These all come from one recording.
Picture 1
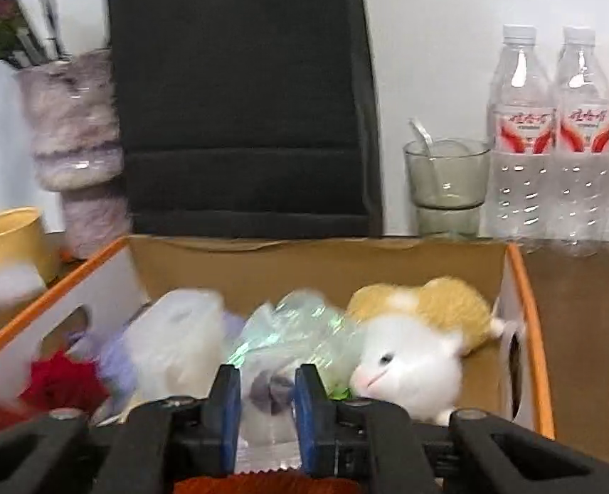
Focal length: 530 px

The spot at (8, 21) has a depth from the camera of 46.5 centimetres.
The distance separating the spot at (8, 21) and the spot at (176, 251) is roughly 31.9 centimetres.
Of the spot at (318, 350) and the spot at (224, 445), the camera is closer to the spot at (224, 445).
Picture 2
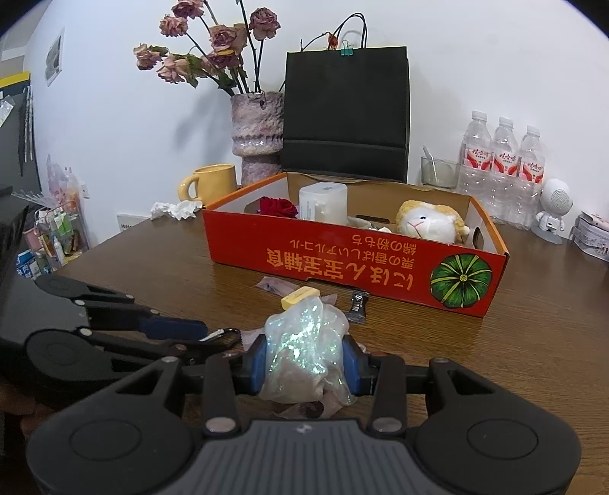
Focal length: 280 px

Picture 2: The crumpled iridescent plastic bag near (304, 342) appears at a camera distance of 13.1 centimetres.
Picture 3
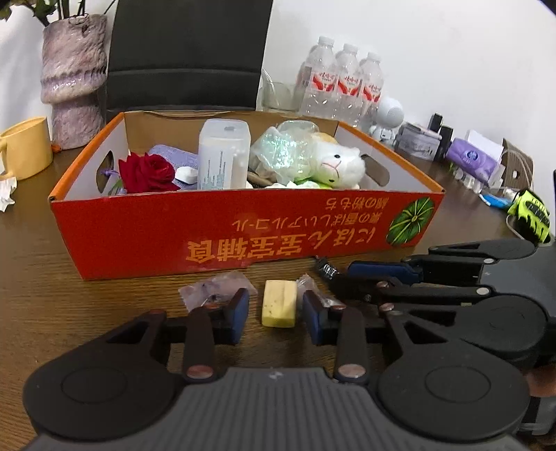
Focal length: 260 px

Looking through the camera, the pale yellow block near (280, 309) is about 16.0 centimetres away.
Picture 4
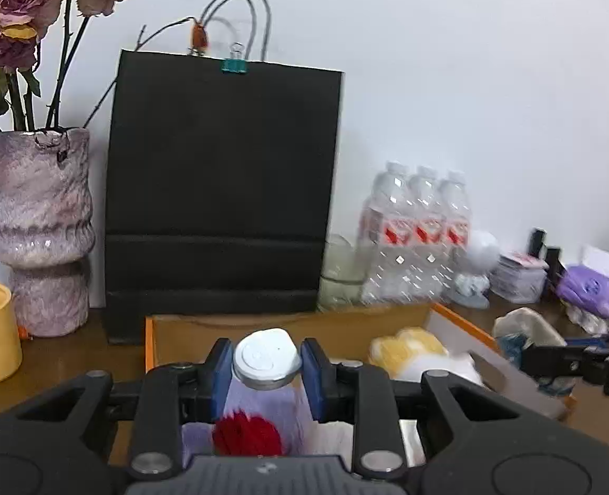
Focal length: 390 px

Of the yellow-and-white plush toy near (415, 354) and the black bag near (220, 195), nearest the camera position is the yellow-and-white plush toy.
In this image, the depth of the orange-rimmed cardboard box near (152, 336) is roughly 31.5 centimetres.
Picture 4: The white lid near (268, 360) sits 13.4 centimetres from the camera.
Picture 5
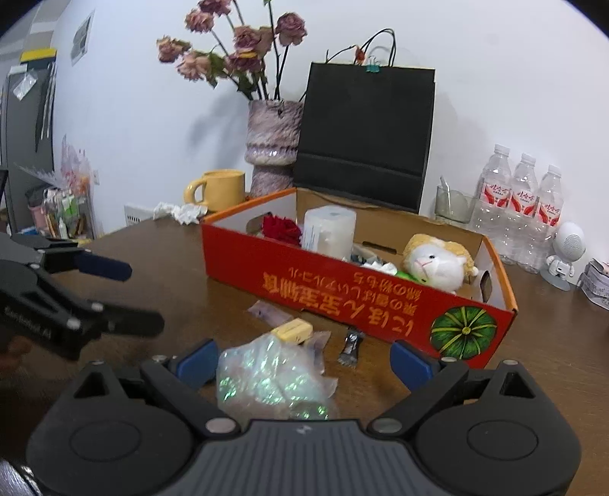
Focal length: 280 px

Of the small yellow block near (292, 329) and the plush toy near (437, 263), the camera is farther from the plush toy.
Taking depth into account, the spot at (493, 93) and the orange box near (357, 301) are 54.2 centimetres apart.
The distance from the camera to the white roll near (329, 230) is 30.5 centimetres.
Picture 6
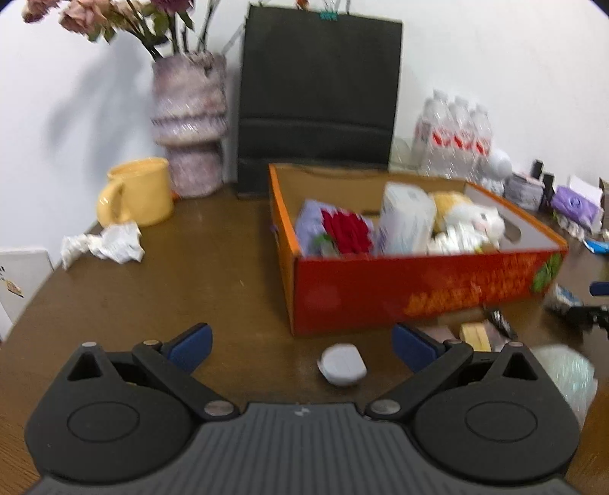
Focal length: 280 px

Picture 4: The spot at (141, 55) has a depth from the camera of 35.7 centimetres.
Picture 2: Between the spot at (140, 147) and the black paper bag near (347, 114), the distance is 85.6 centimetres.
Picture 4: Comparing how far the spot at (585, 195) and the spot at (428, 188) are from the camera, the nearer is the spot at (428, 188).
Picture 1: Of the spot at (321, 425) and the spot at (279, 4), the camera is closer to the spot at (321, 425).
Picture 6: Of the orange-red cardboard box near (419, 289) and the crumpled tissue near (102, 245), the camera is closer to the orange-red cardboard box.
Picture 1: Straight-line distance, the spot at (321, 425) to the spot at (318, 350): 19.5 centimetres.
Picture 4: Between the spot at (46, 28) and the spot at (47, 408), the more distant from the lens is the spot at (46, 28).
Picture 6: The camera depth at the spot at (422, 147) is 53.8 centimetres.
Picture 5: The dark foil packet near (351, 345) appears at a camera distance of 24.5 centimetres.
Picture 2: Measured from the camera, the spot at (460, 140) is 50.2 centimetres away.
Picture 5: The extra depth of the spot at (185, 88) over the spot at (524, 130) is 34.9 centimetres.
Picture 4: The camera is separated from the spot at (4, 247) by 33.6 centimetres.
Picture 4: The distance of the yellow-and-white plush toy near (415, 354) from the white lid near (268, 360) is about 26.4 centimetres.
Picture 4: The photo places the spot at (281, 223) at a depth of 45.1 centimetres.
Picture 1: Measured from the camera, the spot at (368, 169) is 46.7 centimetres away.
